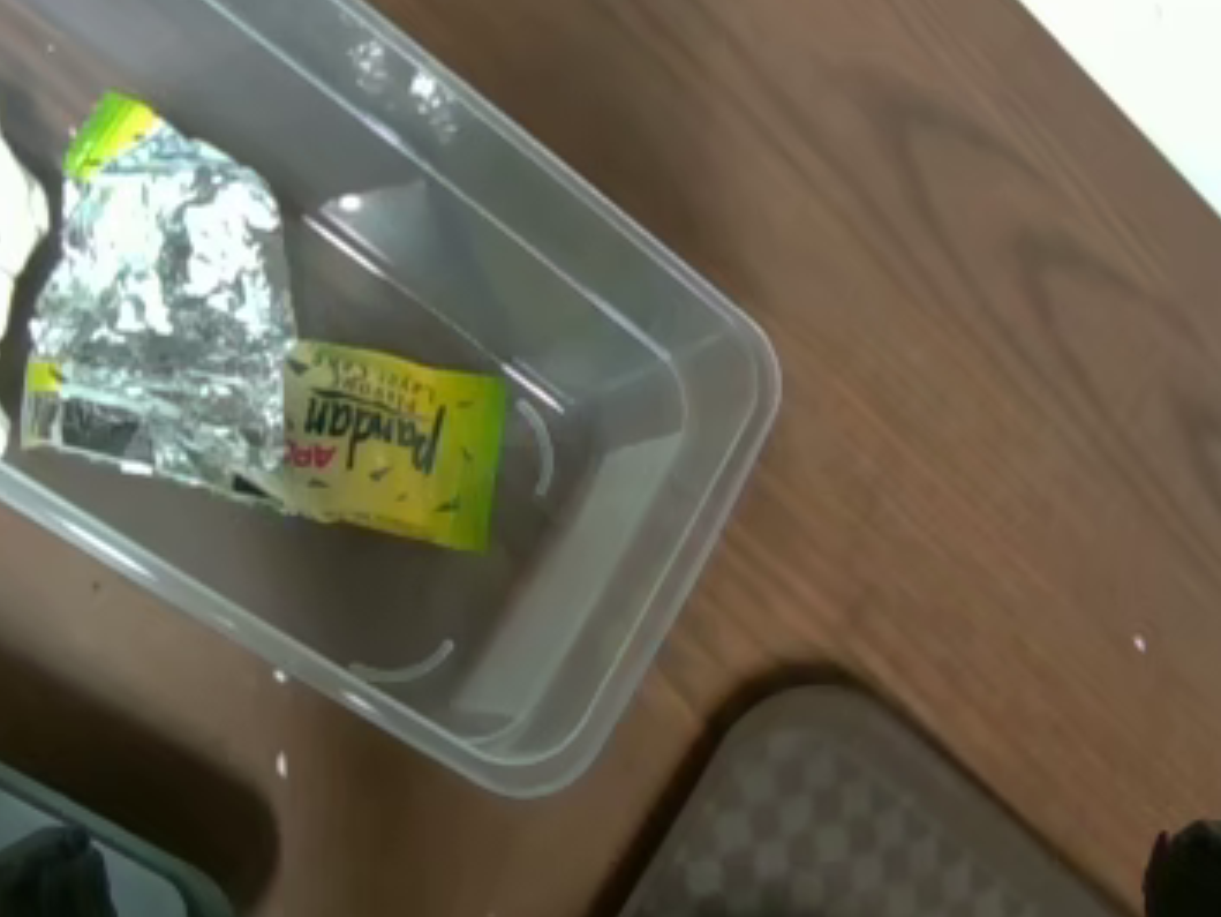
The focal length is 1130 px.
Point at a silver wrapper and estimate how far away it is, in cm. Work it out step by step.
Pixel: (167, 299)
Opposite edges: (149, 473), (179, 135)
Apparent size = √((179 - 149)² + (473 - 135)²) = 339 px
True size ≈ 8.7 cm
Distance = focal length × true size / apparent size = 1130 × 8.7 / 339 = 29.0 cm
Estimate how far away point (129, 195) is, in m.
0.281
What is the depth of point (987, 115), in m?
0.473
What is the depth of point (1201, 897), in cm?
8.7
